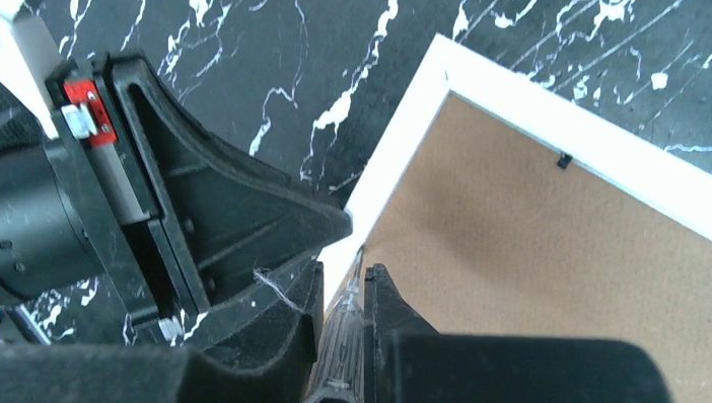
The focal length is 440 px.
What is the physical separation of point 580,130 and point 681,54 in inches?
2.06

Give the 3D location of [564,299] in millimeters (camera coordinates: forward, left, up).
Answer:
(186, -91, -43)

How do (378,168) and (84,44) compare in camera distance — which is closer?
(378,168)

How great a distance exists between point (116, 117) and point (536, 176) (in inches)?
6.30

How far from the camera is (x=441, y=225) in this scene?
0.208m

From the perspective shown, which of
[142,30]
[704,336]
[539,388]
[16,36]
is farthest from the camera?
[142,30]

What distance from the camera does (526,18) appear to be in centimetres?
20.1

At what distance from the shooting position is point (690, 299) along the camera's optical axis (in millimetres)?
165

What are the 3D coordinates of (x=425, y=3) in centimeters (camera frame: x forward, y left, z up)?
(22.2, -3.5, 9.9)

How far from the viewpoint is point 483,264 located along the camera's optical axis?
0.201 metres

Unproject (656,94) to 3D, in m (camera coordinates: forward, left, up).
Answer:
(0.181, -0.126, 0.045)

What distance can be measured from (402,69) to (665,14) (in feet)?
0.379

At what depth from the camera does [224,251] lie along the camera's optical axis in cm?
18.3

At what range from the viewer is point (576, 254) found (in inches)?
7.19

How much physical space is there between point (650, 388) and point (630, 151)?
0.165 metres

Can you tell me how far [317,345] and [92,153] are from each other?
0.319ft

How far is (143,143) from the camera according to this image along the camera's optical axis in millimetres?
146

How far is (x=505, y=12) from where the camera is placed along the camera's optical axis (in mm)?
205

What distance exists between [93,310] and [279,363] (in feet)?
1.275

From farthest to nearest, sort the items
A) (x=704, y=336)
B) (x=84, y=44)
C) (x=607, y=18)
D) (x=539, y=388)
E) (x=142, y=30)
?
(x=84, y=44) > (x=142, y=30) > (x=607, y=18) > (x=704, y=336) > (x=539, y=388)

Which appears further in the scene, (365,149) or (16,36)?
(365,149)

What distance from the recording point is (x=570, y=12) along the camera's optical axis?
0.193 meters

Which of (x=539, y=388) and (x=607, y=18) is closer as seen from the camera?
(x=539, y=388)
